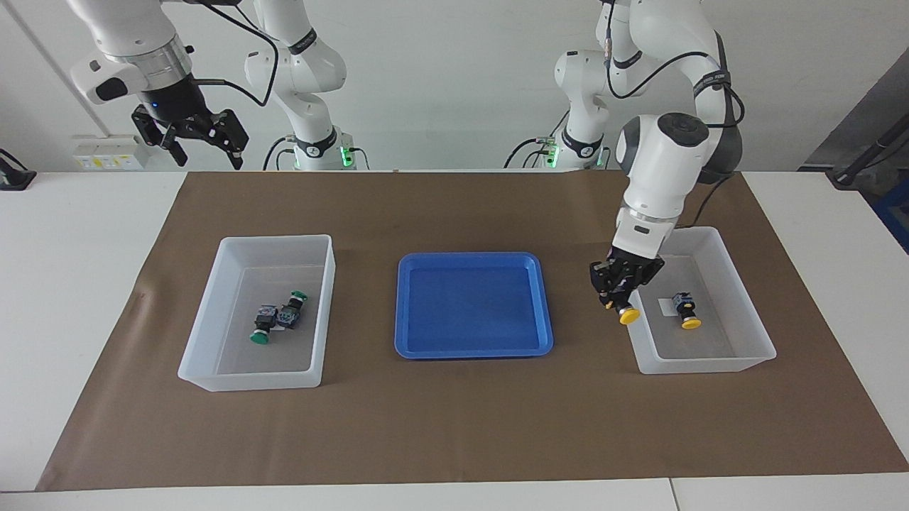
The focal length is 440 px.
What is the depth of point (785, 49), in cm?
166.9
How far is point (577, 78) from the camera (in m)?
1.138
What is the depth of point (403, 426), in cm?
83.4
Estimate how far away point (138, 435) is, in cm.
81.4
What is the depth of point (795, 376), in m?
0.917
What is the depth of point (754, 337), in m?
0.892
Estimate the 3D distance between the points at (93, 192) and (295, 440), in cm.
91.2
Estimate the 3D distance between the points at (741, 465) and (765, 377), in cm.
20.6
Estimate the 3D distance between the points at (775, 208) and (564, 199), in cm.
57.6
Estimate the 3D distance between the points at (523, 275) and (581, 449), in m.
0.394
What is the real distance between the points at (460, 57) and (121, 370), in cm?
141.2
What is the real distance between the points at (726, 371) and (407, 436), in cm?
66.6
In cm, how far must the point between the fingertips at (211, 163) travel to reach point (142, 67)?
20.3
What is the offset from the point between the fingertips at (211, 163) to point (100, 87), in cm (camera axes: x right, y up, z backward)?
-2.1, 4.8, 19.6
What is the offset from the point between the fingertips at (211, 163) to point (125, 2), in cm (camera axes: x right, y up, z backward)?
4.4, 12.1, 24.2
